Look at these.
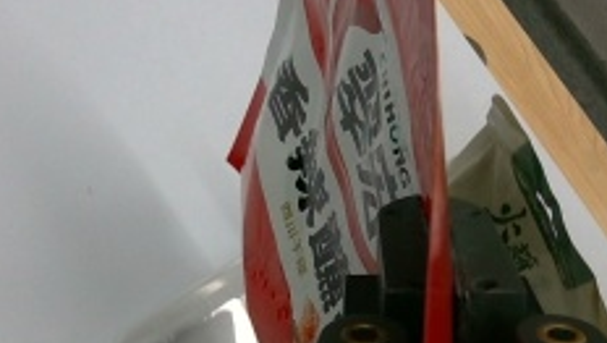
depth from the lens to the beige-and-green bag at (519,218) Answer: roughly 11.9 inches
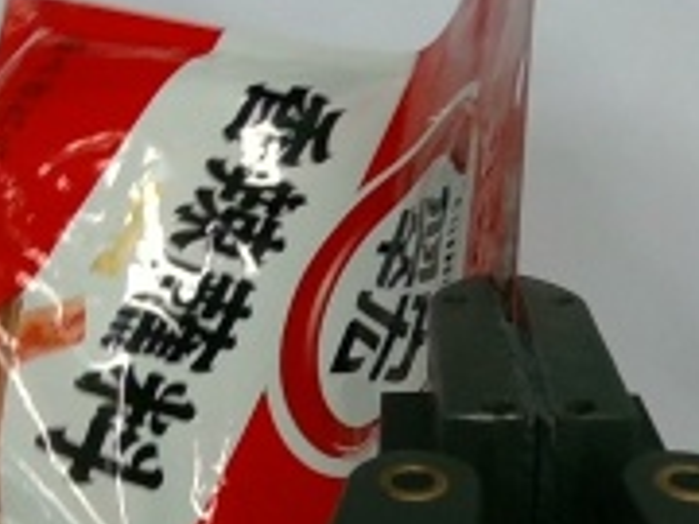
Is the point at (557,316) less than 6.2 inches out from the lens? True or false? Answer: true
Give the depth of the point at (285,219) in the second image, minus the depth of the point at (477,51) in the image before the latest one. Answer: -12.1 inches
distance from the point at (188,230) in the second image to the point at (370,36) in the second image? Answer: roughly 4.2 inches
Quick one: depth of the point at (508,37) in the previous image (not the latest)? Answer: roughly 21.1 inches
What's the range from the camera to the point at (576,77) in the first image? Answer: roughly 53.2 inches
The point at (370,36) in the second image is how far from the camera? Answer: roughly 10.8 inches
